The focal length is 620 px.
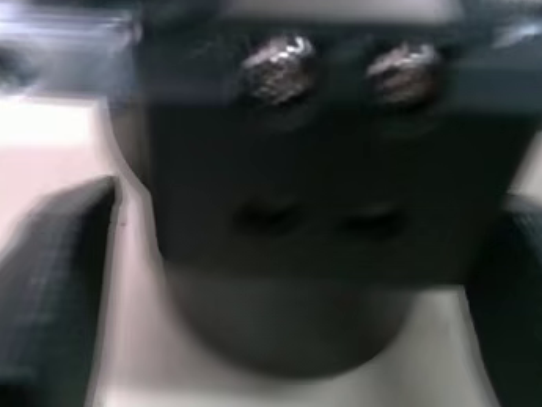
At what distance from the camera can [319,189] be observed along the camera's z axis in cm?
6.4

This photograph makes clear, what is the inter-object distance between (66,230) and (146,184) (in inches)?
0.56

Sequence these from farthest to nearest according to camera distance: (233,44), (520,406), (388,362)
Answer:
(388,362) > (520,406) > (233,44)

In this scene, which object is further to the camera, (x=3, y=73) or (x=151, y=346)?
(x=151, y=346)

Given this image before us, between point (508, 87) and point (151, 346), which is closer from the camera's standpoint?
point (508, 87)

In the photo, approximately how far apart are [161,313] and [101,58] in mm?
52

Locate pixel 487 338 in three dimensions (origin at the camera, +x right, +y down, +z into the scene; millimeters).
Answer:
(27, 17, 81)

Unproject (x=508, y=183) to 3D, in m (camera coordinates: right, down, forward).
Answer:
(0.025, -0.002, 0.065)

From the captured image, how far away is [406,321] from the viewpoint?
9.8 cm

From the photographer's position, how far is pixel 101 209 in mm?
79

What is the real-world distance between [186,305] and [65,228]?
0.078ft

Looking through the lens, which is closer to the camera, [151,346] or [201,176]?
[201,176]

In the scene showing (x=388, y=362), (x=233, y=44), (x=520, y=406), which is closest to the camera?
(x=233, y=44)

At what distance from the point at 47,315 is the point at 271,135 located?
29 millimetres

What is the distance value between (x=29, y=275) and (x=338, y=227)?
34 mm

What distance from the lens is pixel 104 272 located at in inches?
3.19

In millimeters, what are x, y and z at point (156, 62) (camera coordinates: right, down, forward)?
(-10, -13, 55)

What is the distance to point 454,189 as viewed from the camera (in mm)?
65

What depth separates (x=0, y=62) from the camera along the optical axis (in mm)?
61

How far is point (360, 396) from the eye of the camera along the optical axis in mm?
97

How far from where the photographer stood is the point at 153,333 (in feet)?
0.33

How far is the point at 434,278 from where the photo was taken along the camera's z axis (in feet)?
0.25
